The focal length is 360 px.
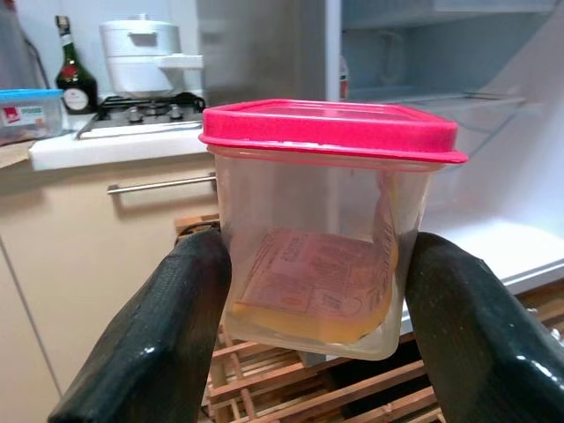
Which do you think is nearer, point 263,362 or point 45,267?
point 263,362

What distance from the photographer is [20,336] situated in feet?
2.275

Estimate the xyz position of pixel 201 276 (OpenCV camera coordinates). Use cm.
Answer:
(-1.8, 1.4, 7.5)

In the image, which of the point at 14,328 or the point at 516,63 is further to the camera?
the point at 14,328

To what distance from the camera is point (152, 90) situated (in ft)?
2.898

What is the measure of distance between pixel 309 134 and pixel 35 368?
2.957ft

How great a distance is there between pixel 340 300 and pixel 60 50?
1.140 meters

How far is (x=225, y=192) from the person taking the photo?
9.3 cm

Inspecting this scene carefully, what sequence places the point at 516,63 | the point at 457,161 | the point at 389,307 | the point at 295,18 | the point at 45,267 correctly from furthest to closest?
the point at 45,267 > the point at 516,63 > the point at 295,18 > the point at 389,307 > the point at 457,161

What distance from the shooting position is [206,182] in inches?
28.24

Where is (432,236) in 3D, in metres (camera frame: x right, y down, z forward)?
(0.039, 0.007, 0.095)

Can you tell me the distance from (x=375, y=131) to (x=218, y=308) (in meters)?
0.059

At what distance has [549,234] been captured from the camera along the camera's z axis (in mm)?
483

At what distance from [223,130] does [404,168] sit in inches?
1.61

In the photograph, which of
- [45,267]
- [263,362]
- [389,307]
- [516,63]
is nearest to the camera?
[389,307]

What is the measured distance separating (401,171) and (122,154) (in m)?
0.651

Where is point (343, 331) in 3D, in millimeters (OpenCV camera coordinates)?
(17, 37, 110)

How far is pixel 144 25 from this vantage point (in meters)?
0.819

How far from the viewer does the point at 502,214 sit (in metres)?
0.541

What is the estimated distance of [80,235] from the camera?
2.190 feet

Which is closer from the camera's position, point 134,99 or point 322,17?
point 322,17

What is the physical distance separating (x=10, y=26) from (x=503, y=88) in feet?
3.396

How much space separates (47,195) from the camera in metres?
0.625
